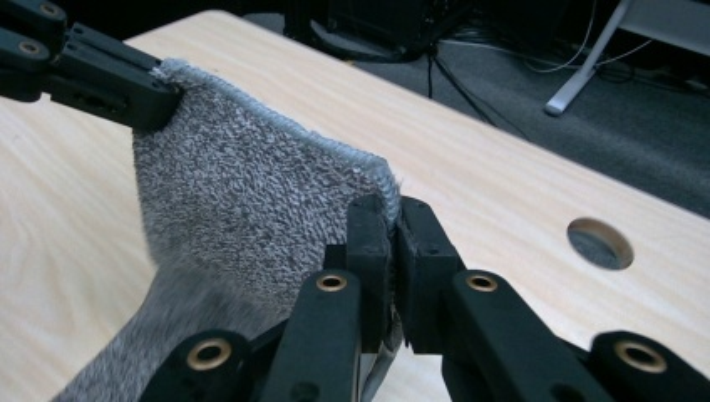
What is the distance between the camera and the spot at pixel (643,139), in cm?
141.1
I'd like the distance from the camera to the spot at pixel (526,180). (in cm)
33.1
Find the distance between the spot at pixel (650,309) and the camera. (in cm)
25.4
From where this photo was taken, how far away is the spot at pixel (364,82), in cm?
41.9
